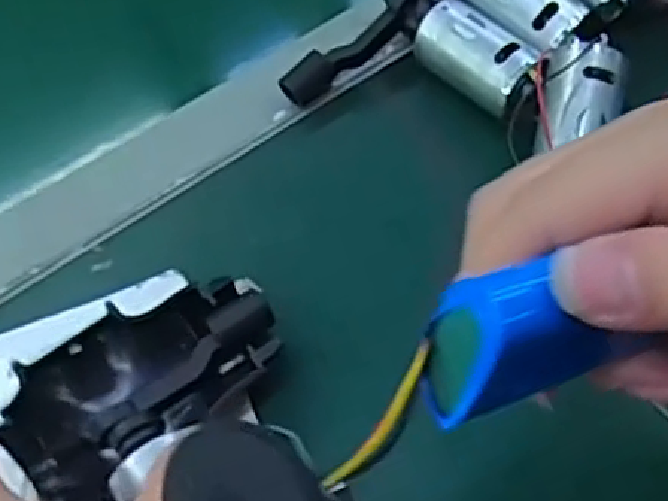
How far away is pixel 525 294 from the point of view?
18.1cm

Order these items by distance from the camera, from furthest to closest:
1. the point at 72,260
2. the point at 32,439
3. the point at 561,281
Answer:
the point at 72,260 > the point at 32,439 > the point at 561,281

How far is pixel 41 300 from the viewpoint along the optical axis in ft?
1.370

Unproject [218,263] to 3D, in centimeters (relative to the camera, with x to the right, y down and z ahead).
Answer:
(-5.0, 0.6, 41.3)

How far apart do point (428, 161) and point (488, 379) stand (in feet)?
0.833

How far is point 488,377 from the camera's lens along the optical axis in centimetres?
18.2

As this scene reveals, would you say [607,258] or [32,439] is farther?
[32,439]

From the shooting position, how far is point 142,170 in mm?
447

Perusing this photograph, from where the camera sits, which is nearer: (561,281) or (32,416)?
(561,281)

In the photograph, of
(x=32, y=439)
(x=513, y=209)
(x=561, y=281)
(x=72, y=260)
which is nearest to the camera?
(x=561, y=281)

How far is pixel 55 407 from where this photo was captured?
36.6cm

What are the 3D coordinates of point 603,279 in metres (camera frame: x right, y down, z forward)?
(0.054, 0.006, 0.181)

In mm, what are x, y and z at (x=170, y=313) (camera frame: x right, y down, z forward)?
(-65, 26, 382)

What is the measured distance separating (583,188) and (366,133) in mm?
251

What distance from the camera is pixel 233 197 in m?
0.432

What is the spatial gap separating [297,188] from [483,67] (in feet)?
0.333

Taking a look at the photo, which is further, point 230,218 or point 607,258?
point 230,218

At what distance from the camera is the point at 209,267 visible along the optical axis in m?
0.413

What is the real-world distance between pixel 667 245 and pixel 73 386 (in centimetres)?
26.3

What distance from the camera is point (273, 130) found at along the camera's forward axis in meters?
0.449

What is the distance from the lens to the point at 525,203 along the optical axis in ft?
0.668

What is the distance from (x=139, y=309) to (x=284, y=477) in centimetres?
20.6

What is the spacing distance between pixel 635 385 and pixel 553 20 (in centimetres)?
23.9
